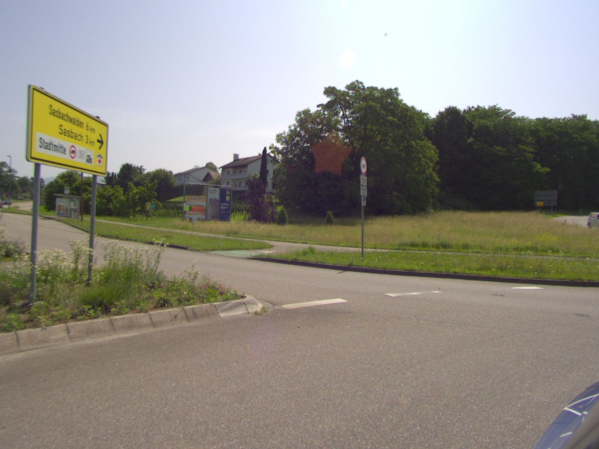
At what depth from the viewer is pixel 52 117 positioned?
5.33 meters

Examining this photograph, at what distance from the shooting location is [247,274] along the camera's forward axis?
30.6 feet

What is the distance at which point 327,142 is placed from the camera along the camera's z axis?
5509 centimetres

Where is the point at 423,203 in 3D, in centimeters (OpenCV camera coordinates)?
(1789, -292, 5731)

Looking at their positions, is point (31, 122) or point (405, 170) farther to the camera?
point (405, 170)

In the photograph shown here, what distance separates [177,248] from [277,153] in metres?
44.8

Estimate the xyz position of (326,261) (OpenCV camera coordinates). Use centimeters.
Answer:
(84, 109, 1202)

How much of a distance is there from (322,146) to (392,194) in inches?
493

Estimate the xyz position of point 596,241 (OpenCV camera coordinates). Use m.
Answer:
(16.49, 0.93, 22.78)

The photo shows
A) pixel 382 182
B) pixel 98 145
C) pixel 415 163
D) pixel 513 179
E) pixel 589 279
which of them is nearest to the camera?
pixel 98 145

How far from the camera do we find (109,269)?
6467 millimetres

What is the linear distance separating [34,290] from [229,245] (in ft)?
35.7

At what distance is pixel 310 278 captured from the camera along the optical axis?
9.19 meters

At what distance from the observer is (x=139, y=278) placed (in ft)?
20.5

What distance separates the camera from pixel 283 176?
63075mm

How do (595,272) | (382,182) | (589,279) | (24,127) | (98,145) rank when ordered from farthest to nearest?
(382,182) → (595,272) → (589,279) → (98,145) → (24,127)

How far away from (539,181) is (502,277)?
84.9 m

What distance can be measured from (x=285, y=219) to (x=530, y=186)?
63108 mm

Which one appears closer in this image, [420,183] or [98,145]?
[98,145]

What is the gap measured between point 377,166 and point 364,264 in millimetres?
44588

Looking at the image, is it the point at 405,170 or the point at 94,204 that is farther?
the point at 405,170

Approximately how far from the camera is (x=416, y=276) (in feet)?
34.4

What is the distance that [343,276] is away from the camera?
9.95m
